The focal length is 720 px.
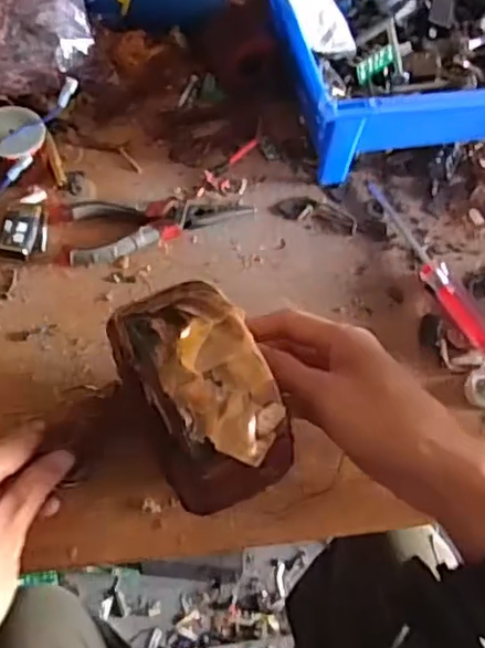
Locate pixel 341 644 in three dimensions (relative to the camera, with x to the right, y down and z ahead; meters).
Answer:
(0.091, 0.293, 0.679)

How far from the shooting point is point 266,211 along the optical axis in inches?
23.37

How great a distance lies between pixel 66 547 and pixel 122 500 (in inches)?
1.74

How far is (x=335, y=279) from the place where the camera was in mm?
571

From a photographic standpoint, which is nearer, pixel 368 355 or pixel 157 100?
pixel 368 355

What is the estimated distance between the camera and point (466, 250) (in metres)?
0.597

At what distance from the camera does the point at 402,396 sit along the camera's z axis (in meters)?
0.385

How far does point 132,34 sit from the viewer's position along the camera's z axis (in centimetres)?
65.5

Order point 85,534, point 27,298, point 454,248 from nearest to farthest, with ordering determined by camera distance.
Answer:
point 85,534
point 27,298
point 454,248

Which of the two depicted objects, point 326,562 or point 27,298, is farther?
point 326,562

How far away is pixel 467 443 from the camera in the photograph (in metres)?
0.369

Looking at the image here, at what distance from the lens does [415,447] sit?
0.374 metres

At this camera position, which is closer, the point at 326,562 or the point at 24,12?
the point at 24,12

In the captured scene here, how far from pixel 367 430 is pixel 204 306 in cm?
10.8

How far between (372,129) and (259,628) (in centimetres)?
82.6

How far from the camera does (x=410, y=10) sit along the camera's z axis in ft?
2.114

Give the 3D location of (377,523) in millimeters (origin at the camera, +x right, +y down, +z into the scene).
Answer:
(87, 128, 476)

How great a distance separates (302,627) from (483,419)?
1.083 feet

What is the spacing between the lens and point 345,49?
61.4 centimetres

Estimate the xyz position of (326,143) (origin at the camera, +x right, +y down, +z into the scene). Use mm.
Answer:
(67, -145, 573)

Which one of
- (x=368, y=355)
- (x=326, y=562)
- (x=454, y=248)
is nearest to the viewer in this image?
(x=368, y=355)

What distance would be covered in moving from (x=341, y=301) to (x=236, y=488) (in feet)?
0.666

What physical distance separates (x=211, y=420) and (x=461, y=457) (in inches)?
4.95
